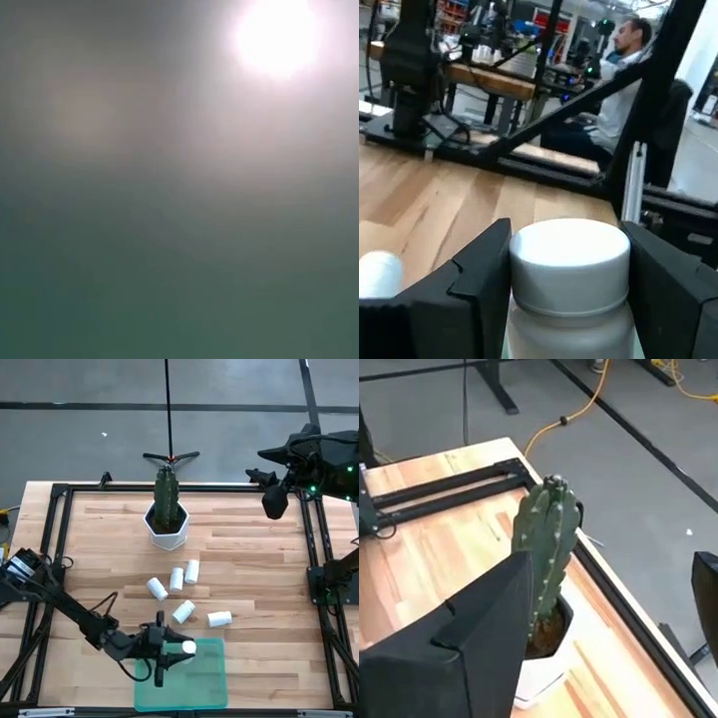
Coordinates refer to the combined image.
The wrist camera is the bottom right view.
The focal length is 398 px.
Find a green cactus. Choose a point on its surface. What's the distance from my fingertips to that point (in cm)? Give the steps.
Where the fingertips would meet: at (618, 565), depth: about 10.9 cm
Green cactus: at (545, 541), depth: about 36.8 cm
Ahead = object depth - fingertip depth = 36.8 - 10.9 = 25.9 cm
Right of the fingertips: about -4.2 cm
Down from the fingertips: about 2.3 cm
Distance = sqrt(ahead^2 + right^2 + down^2) = sqrt(25.9^2 + (-4.2)^2 + 2.3^2) = 26.3 cm
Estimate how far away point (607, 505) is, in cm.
214.2
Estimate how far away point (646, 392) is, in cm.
317.0
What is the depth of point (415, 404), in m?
2.644
